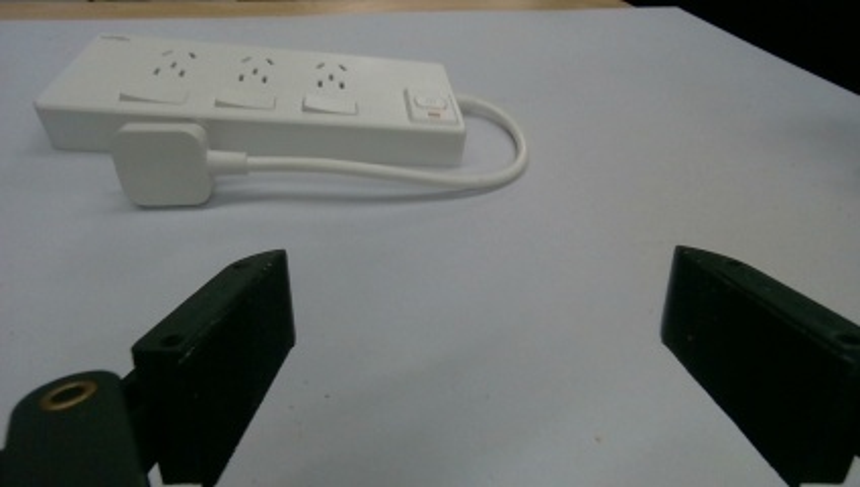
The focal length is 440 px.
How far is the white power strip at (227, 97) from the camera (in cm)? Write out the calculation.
Physical size ≈ 20.9 cm
Opposite edges: (48, 90), (457, 108)
Apparent size = √((457 − 48)² + (108 − 90)²) = 409 px
Distance from the camera = focal length × physical size ÷ apparent size = 440 × 20.9 ÷ 409 = 22.5 cm
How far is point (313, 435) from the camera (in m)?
0.147
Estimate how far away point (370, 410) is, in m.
0.155
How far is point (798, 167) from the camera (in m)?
0.337
